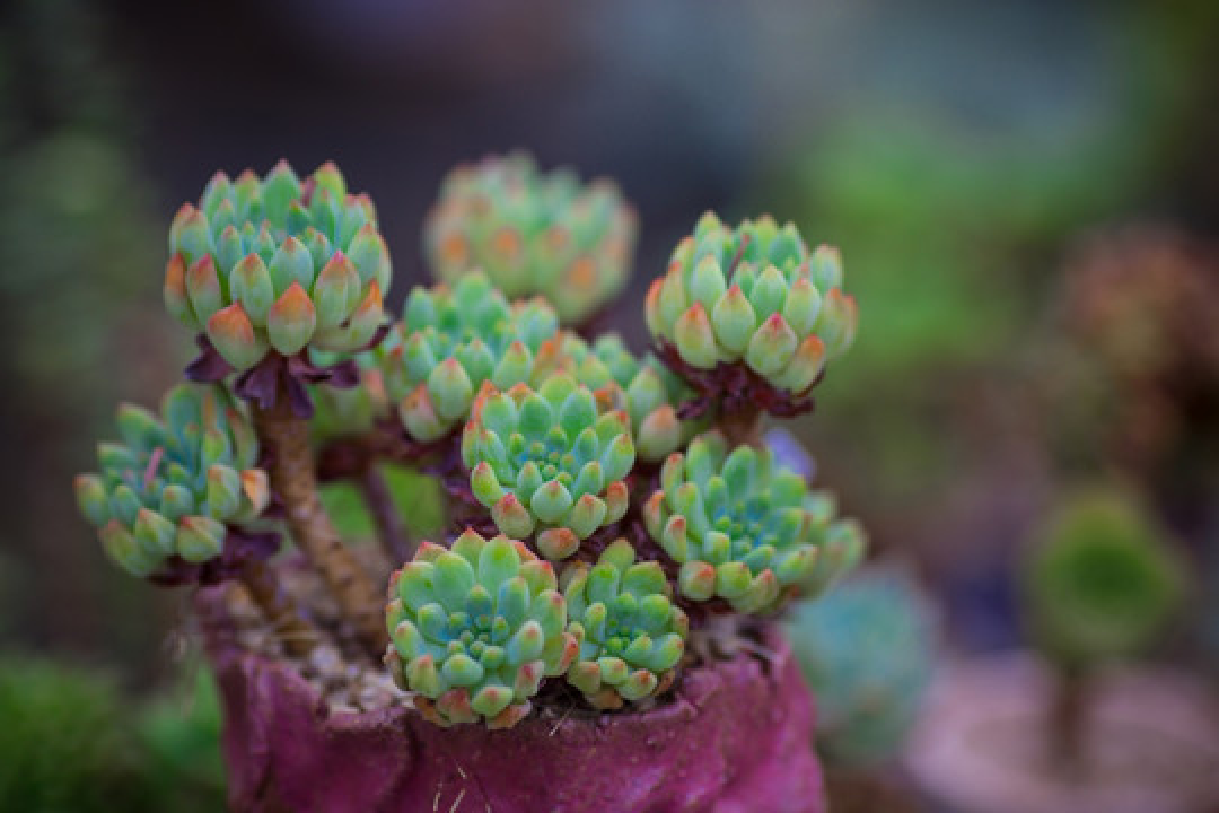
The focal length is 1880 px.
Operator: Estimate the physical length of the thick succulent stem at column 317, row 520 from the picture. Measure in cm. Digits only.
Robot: 4.7
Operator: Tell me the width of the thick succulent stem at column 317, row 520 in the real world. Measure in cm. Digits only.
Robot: 0.7
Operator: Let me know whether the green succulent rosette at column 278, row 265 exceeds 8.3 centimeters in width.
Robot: no
